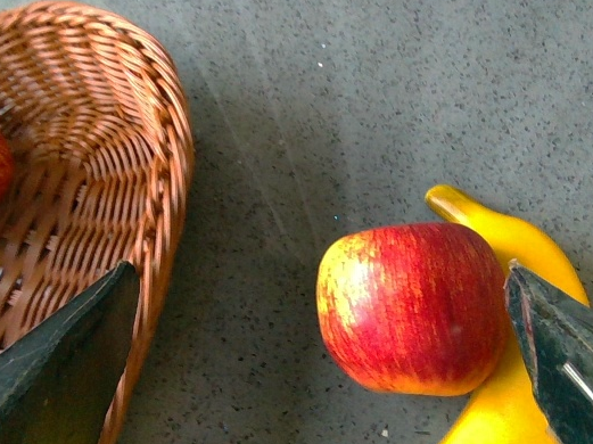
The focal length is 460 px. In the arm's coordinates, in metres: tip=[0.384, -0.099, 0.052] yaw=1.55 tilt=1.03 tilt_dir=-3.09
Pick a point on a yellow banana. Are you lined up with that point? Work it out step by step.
Yellow banana: at (501, 418)
Going straight down, the gripper lands at: (323, 341)
Offset right in the image ≈ 0.063 m
Offset up in the image ≈ -0.026 m
Image right, in the arm's axes = (cos(yaw), sin(yaw)) = (cos(1.55), sin(1.55)) = (0.021, 1.000)
Image up, in the arm's axes = (-sin(yaw), cos(yaw)) = (-1.000, 0.021)
Move = offset right × image right + offset up × image up = 0.063 × (0.021, 1.000) + (-0.026) × (-1.000, 0.021) = (0.027, 0.062) m
Target = tip + move = (0.384, -0.099) + (0.027, 0.062) = (0.411, -0.037) m
Distance to move = √(0.027² + 0.062²) = 0.068 m
Lined up (within 0.02 m)? 0.068 ≥ 0.02, so no
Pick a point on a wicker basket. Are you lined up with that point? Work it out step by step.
Wicker basket: at (81, 91)
Going straight down, the gripper lands at: (323, 341)
Offset right in the image ≈ -0.150 m
Offset up in the image ≈ 0.161 m
Image right, in the arm's axes = (cos(yaw), sin(yaw)) = (cos(1.55), sin(1.55)) = (0.021, 1.000)
Image up, in the arm's axes = (-sin(yaw), cos(yaw)) = (-1.000, 0.021)
Move = offset right × image right + offset up × image up = -0.150 × (0.021, 1.000) + 0.161 × (-1.000, 0.021) = (-0.164, -0.147) m
Target = tip + move = (0.384, -0.099) + (-0.164, -0.147) = (0.220, -0.246) m
Distance to move = √((-0.164)² + (-0.147)²) = 0.220 m
Lined up (within 0.02 m)? 0.220 ≥ 0.02, so no
